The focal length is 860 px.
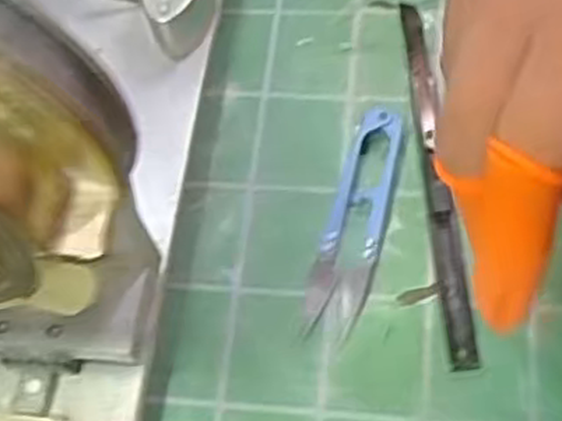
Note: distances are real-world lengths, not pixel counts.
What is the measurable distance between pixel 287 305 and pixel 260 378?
0.103 feet

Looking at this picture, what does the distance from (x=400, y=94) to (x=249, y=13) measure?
8.8cm

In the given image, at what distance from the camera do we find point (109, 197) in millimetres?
214

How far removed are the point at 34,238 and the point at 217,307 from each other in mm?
153

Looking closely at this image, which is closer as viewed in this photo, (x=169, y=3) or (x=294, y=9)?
(x=169, y=3)

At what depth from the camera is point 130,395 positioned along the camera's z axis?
0.31 meters

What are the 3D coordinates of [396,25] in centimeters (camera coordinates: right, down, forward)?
(5.3, -8.5, 40.1)

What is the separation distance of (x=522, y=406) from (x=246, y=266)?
0.396 ft

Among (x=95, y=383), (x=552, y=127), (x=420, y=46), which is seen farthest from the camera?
(x=420, y=46)

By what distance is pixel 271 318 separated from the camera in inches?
13.44

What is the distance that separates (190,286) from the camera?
353 millimetres

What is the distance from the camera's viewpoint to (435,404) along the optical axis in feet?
1.03

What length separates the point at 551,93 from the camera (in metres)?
0.20

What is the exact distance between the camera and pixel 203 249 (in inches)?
14.21

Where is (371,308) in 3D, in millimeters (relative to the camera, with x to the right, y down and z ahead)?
(35, 38, 337)

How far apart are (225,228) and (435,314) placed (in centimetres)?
9.5

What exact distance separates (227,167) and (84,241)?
17.6 centimetres

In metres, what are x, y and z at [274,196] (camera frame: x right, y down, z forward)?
(-0.003, -0.006, 0.369)

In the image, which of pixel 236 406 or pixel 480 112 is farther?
pixel 236 406

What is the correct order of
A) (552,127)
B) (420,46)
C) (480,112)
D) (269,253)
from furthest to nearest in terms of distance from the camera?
(420,46) → (269,253) → (480,112) → (552,127)

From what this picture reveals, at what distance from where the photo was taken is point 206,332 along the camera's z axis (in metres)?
0.34

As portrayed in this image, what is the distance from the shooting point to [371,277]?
34.1 cm
